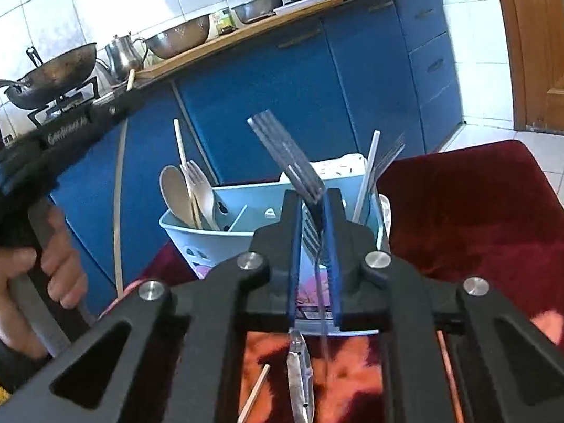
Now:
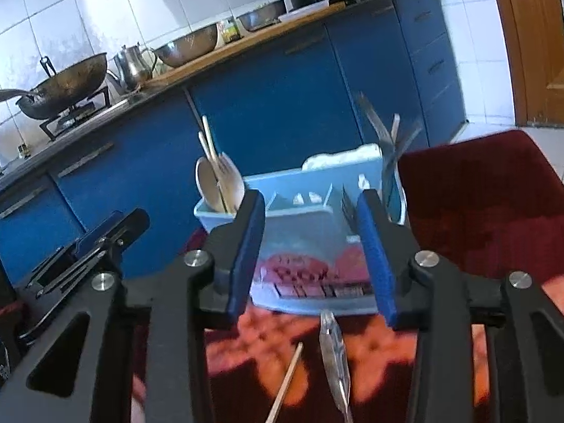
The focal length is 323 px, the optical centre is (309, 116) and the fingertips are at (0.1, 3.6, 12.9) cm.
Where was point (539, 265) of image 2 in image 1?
[530, 295]
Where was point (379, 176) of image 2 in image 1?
[358, 193]
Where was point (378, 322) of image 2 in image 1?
[349, 346]
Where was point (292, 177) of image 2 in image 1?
[267, 188]
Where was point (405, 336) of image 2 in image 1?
[377, 364]
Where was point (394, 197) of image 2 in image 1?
[372, 217]
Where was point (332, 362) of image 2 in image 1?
[298, 386]
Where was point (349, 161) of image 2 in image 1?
[330, 173]
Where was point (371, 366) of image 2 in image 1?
[339, 394]
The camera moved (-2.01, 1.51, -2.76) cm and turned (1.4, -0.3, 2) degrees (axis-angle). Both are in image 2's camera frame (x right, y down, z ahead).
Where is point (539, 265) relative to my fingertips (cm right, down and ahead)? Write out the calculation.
Same point in image 1: (530, 295)
Lens distortion: too large to triangulate
Estimated depth ≈ 22.9 cm
Right of the camera ≈ 22.4 cm
Down from the camera ≈ 14.5 cm
From the fingertips = (right, down, depth) - fingertips = (22.4, 14.5, 22.9) - (0.1, 3.6, 12.9) = (22.3, 10.9, 10.0) cm
Would the fingertips close on that exact spot? no
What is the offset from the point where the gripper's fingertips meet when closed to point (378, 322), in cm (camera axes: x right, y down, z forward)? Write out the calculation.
Same point in image 1: (349, 346)
Lens distortion: too large to triangulate
Estimated depth ≈ 25.5 cm
Right of the camera ≈ 6.5 cm
Down from the camera ≈ 19.4 cm
From the fingertips = (right, down, depth) - fingertips = (6.5, 19.4, 25.5) - (0.1, 3.6, 12.9) = (6.4, 15.8, 12.6) cm
Would the fingertips close on that exact spot? no
